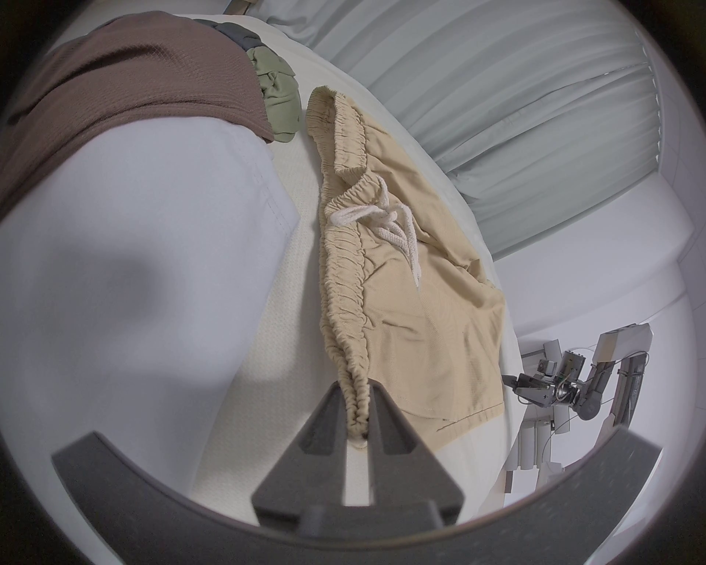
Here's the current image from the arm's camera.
Q1. what's the gap in depth from the point at (241,217) to the point at (449,150)
Use a full sentence.
A1. From the viewpoint, the point at (449,150) is farther than the point at (241,217) by approximately 35.7 inches.

Q2. Less than 10 inches from the camera: is that where the point at (362,130) is? Yes or no?
A2. Yes.

Q3. Which is closest to the camera between the point at (478,164) and the point at (480,300)? Use a full sentence.
A3. The point at (478,164) and the point at (480,300) differ in depth, and the closer of them is the point at (480,300).

Q4. Along the viewing direction, how far away is the point at (473,209)? Use a full sentence.
A4. The point at (473,209) appears at a camera distance of 53.7 inches.

Q5. What's the z-distance of the point at (384,116) from the camera? Use a full sentence.
A5. The point at (384,116) has a depth from the camera of 23.0 inches.

